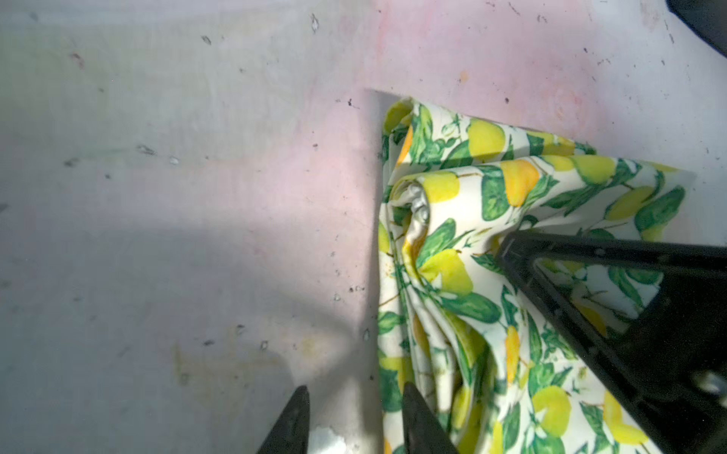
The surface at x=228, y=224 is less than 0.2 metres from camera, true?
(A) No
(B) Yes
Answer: B
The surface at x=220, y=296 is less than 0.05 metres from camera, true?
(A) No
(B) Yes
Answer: A
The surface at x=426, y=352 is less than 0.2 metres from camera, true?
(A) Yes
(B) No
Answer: A
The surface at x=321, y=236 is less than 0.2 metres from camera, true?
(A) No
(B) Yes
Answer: B
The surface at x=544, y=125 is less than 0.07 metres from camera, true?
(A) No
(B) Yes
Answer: A
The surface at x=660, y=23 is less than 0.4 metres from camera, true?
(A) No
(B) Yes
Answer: B
